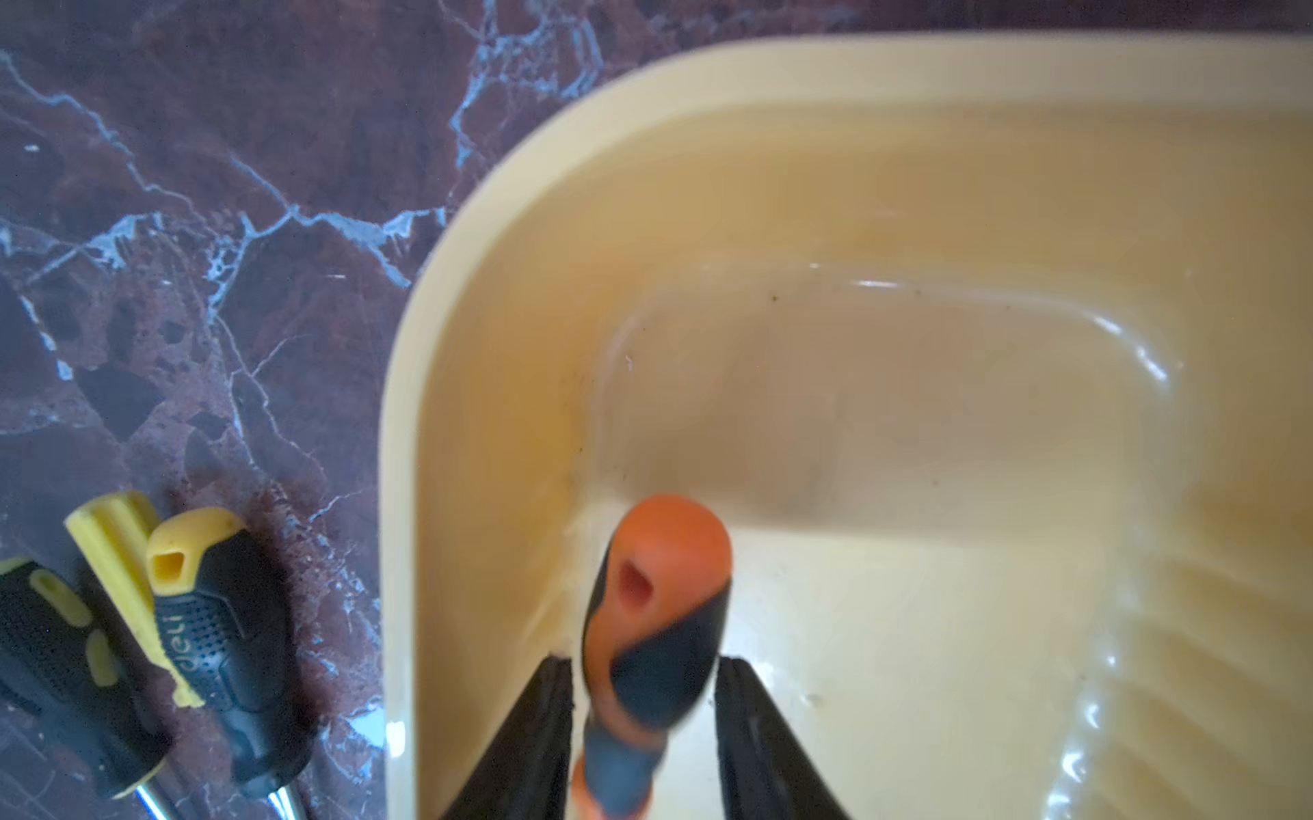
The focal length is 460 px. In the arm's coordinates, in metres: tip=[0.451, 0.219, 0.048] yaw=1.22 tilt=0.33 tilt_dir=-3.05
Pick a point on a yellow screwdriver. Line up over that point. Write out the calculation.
Yellow screwdriver: pixel (102, 727)
Going straight down, the gripper lands at: (646, 674)
Error right in the picture ≈ -0.192 m
Error up in the picture ≈ -0.062 m
Picture right, in the arm's axes = (cos(yaw), sin(yaw)) = (cos(1.22), sin(1.22)) = (0.344, 0.939)
Picture up, in the arm's axes = (-sin(yaw), cos(yaw)) = (-0.939, 0.344)
Move = error right × picture right + error up × picture up = -0.192 × (0.344, 0.939) + (-0.062) × (-0.939, 0.344) = (-0.008, -0.202) m
Target = tip + move = (0.451, 0.219) + (-0.008, -0.202) = (0.443, 0.017) m
Length of the move = √((-0.008)² + (-0.202)²) = 0.202 m
Already lined up (within 0.02 m)? 0.202 ≥ 0.02, so no
